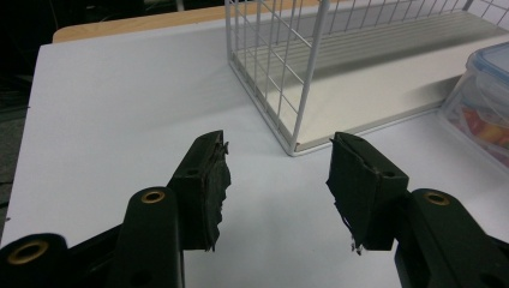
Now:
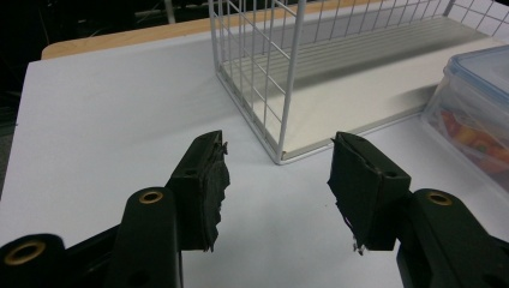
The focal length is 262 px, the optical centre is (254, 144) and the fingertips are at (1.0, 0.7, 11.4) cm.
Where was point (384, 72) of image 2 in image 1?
[401, 66]
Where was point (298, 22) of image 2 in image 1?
[322, 9]
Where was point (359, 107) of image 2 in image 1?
[375, 100]
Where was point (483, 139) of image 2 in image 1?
out of view
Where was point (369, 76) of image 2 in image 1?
[385, 69]
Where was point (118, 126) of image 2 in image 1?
[128, 113]
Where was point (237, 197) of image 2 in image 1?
[246, 189]
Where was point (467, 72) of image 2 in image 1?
[494, 68]
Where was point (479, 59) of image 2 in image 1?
[504, 53]
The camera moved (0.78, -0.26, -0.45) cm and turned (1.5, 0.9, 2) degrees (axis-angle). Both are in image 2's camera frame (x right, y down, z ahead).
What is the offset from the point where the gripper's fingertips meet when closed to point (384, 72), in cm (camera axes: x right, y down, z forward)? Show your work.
Same point in image 1: (401, 66)
Lens distortion: small
Without the rotation = (401, 66) rotated by (-1.5, -0.9, -2) degrees = (392, 69)
Parallax in x = 392 - 384 = 8 px, too small to triangulate
Estimated depth ≈ 30.6 cm
Right of the camera = (x - centre x) * depth / focal length = (384 - 254) * 30.6 / 262 = 15.2 cm
Down from the camera = (y - centre y) * depth / focal length = (72 - 144) * 30.6 / 262 = -8.4 cm
Offset = (right, down, depth) - fingertips = (15.2, -8.4, 30.6) - (1.0, 0.7, 11.4) = (14.2, -9.1, 19.2) cm
Between the fingers? no
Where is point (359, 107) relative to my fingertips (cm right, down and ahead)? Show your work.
Same point in image 1: (375, 100)
Lens distortion: small
Without the rotation = (375, 100) rotated by (-1.5, -0.9, -2) degrees = (368, 103)
Parallax in x = 368 - 359 = 9 px, too small to triangulate
Estimated depth ≈ 26.3 cm
Right of the camera = (x - centre x) * depth / focal length = (359 - 254) * 26.3 / 262 = 10.5 cm
Down from the camera = (y - centre y) * depth / focal length = (107 - 144) * 26.3 / 262 = -3.7 cm
Offset = (right, down, depth) - fingertips = (10.5, -3.7, 26.3) - (1.0, 0.7, 11.4) = (9.5, -4.4, 14.9) cm
Between the fingers? no
